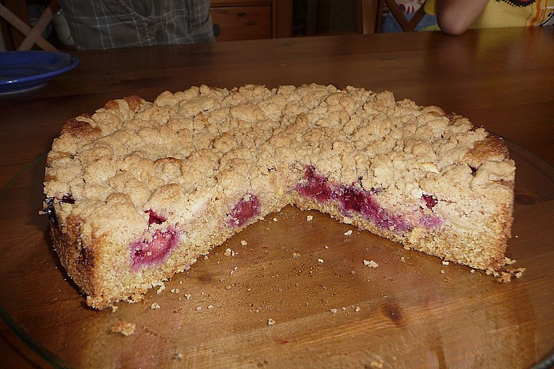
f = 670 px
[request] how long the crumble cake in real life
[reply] About 0.255 meters, I think.
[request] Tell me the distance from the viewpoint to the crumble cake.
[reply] That's 0.376 meters.
